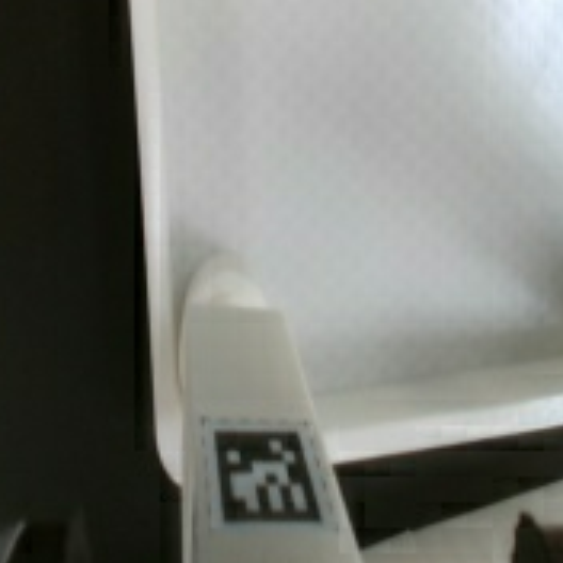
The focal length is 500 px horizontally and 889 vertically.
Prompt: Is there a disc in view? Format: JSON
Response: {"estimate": false}

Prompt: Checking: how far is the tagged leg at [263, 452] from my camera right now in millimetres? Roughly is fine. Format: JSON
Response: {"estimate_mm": 112}

